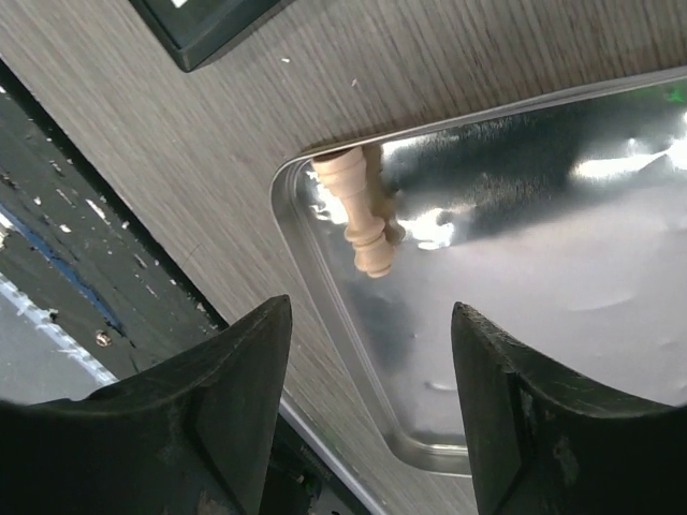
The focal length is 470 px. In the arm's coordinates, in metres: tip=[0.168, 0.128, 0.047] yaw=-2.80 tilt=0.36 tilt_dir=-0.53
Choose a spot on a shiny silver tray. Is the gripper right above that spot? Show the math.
Shiny silver tray: at (613, 204)
Spot straight below the gripper: (384, 268)
Offset right in the picture ≈ 0.071 m
Offset up in the picture ≈ 0.030 m
Picture right, in the arm's axes = (cos(yaw), sin(yaw)) = (cos(-2.80), sin(-2.80)) = (-0.942, -0.335)
Picture up, in the arm's axes = (-sin(yaw), cos(yaw)) = (0.335, -0.942)
Move = offset right × picture right + offset up × picture up = 0.071 × (-0.942, -0.335) + 0.030 × (0.335, -0.942) = (-0.057, -0.052) m
Target = tip + move = (0.168, 0.128) + (-0.057, -0.052) = (0.111, 0.076) m
Length of the move = √((-0.057)² + (-0.052)²) = 0.077 m
Lined up (within 0.02 m)? 0.077 ≥ 0.02, so no
